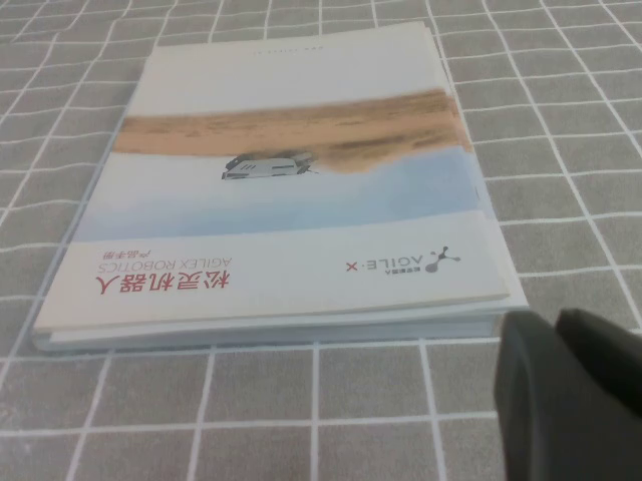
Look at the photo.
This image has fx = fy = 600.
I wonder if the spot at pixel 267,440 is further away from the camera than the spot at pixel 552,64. No
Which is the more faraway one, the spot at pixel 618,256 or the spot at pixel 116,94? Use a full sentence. Of the spot at pixel 618,256 and the spot at pixel 116,94, the one sitting further away is the spot at pixel 116,94.
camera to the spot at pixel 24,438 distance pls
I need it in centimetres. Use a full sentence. As far as I can tell, the spot at pixel 24,438 is 25.6cm from the camera.
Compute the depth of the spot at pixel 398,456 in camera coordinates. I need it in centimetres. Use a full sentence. Measured from the camera, the spot at pixel 398,456 is 23.4cm away.
